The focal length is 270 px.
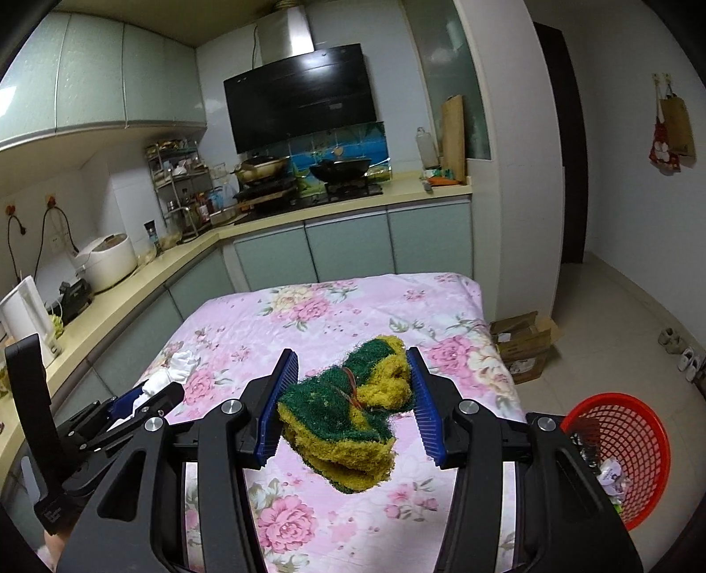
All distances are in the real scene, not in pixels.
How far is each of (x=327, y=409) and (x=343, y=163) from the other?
4.096 ft

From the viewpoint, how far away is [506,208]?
834mm

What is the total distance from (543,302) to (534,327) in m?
0.133

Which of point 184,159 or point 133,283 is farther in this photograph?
point 184,159

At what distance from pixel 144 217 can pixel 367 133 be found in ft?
4.443

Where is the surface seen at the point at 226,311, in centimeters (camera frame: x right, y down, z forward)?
(-29.7, 5.8, 59.5)

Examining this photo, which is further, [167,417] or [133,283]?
[133,283]

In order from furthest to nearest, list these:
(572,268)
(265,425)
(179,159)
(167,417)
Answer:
(572,268)
(179,159)
(167,417)
(265,425)

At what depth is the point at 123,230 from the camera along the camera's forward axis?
0.933 metres

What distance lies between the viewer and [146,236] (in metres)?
1.093

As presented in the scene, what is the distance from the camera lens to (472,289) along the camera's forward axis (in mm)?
577

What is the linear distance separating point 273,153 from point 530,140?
4.659 feet

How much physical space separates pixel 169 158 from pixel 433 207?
1454 millimetres

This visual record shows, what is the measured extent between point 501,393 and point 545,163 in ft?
2.953

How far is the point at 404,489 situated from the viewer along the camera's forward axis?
0.208m

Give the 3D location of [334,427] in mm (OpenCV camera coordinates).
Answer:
(-6, 43, 76)

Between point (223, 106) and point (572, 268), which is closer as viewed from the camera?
point (223, 106)

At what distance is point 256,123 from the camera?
1.324 m

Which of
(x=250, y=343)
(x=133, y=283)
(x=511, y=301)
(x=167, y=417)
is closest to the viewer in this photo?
(x=167, y=417)

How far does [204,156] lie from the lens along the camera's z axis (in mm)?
1483

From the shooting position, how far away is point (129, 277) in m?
0.874

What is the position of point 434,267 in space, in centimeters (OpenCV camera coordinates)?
(38.1, -9.0, 124.1)

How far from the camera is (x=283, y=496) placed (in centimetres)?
21.8
